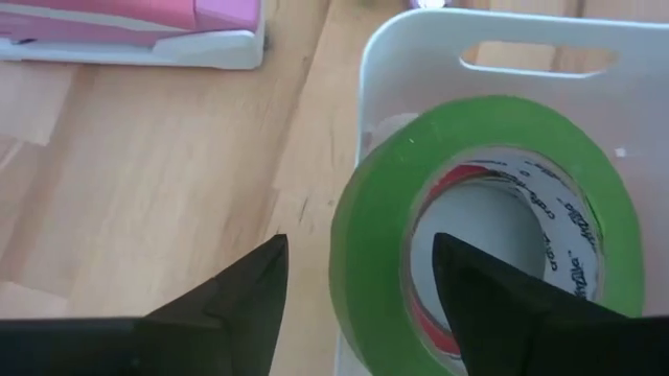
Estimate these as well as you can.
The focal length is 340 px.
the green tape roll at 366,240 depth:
4 in
